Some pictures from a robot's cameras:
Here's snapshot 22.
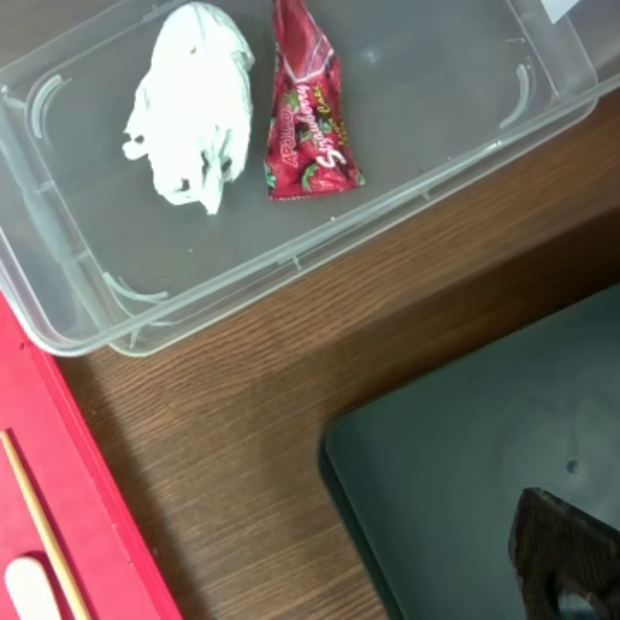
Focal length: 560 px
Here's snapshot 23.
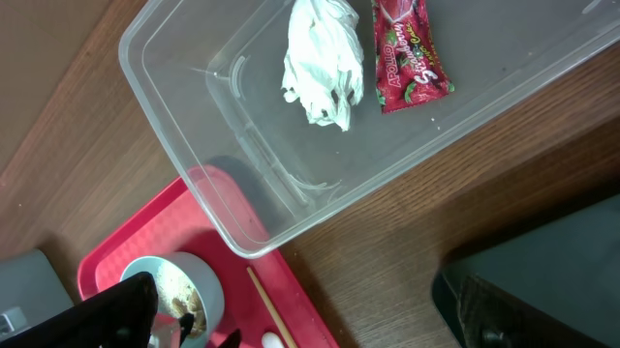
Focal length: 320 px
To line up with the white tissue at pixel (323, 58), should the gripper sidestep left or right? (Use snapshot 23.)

Right

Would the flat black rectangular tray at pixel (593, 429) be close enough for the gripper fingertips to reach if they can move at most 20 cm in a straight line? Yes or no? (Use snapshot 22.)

No

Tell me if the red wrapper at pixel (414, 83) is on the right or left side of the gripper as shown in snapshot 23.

Right

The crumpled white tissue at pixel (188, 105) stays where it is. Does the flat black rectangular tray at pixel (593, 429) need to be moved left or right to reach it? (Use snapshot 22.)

Left

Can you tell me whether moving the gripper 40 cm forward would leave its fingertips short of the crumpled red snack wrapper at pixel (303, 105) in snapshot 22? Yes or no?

No

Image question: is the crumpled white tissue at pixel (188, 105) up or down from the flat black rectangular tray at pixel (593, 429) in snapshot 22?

Up

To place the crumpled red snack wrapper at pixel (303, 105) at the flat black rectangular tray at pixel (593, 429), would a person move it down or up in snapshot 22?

Down

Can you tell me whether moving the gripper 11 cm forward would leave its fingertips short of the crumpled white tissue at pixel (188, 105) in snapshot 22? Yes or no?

Yes

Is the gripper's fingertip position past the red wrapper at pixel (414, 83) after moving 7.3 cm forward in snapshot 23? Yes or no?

No

